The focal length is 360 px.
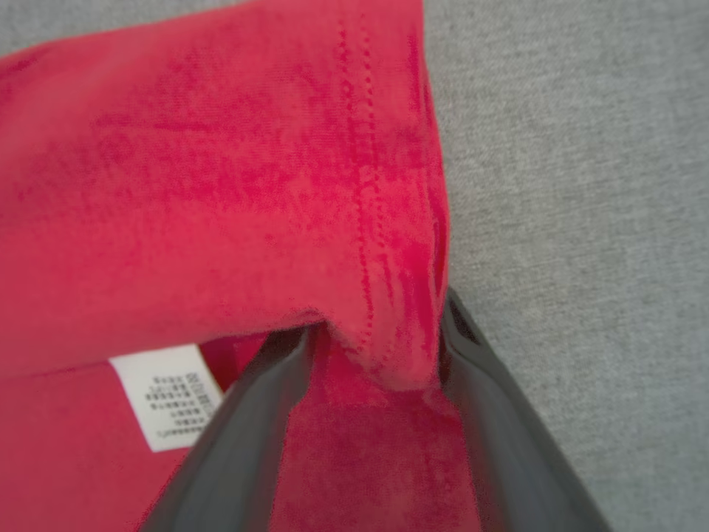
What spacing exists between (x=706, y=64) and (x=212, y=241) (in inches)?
5.51

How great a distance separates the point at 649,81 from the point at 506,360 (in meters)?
0.085

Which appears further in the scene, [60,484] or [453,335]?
[60,484]

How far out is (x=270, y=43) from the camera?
8.6cm

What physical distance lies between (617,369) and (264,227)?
0.329 ft

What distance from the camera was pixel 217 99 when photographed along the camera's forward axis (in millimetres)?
88

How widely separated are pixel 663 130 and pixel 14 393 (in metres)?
0.197

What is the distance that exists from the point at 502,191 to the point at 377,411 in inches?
2.72

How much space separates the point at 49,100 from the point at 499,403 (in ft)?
0.421

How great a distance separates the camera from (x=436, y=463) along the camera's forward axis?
0.102 meters

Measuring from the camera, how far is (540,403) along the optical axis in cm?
9.7

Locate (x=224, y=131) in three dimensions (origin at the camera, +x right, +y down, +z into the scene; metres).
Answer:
(-0.032, -0.033, 0.090)

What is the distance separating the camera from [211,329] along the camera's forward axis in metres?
0.088

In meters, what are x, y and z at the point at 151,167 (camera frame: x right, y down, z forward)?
(-0.050, -0.025, 0.091)

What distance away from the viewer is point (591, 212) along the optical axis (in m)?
0.095

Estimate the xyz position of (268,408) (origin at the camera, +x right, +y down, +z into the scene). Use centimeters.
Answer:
(-1.7, 2.8, 7.3)

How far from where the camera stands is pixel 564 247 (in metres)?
0.096

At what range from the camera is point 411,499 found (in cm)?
10.4

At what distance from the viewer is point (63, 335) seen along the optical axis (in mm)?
92
